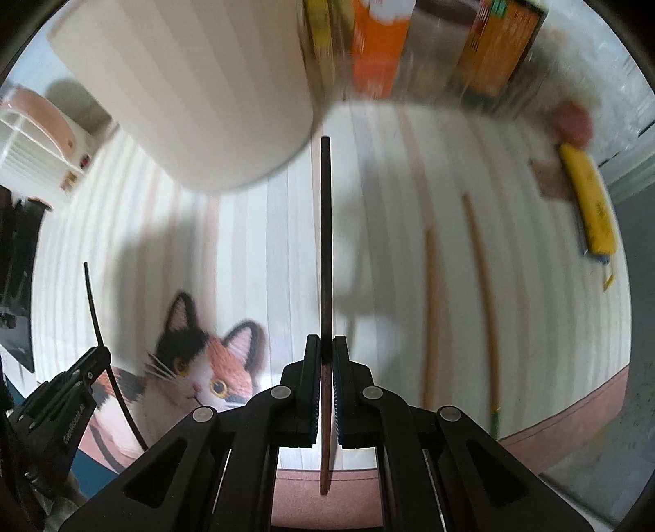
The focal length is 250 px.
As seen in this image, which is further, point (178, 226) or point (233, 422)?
point (178, 226)

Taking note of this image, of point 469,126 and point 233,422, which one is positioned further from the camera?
point 469,126

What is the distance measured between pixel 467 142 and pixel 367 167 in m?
0.145

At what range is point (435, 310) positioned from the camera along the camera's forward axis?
0.734 feet

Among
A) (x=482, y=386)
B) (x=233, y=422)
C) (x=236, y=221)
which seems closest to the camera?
(x=233, y=422)

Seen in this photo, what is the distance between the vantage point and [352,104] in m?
0.272

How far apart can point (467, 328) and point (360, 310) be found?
0.110m

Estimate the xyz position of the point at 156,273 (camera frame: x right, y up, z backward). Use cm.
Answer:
(-20.8, 0.6, -26.0)

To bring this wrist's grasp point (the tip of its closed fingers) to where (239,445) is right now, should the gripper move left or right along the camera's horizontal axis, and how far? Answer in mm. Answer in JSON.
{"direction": "left", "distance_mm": 23}

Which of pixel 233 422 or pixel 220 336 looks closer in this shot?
pixel 233 422

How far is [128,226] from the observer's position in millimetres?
281

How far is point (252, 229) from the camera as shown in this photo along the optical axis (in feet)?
0.835

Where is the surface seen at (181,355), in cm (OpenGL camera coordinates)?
(-16.1, -8.7, -24.0)

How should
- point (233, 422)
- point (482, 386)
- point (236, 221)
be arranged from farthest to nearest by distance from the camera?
point (236, 221) → point (482, 386) → point (233, 422)

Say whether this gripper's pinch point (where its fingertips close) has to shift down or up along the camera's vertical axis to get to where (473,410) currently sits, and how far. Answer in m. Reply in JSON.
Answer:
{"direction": "down", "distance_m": 0.100}

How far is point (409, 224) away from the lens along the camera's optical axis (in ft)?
0.787

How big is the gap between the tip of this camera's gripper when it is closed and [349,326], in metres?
0.102

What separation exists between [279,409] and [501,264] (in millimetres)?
261

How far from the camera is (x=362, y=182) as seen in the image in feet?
0.826

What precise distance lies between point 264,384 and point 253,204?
0.619ft

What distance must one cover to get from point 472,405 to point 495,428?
0.168 feet

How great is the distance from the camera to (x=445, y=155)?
0.248 metres

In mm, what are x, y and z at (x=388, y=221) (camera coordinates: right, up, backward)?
(63, 56, -242)

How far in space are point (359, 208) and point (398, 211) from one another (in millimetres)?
40

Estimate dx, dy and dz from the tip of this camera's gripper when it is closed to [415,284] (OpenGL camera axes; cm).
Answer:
(8.4, 3.1, -10.1)

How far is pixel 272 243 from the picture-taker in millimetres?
250

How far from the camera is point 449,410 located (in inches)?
2.49
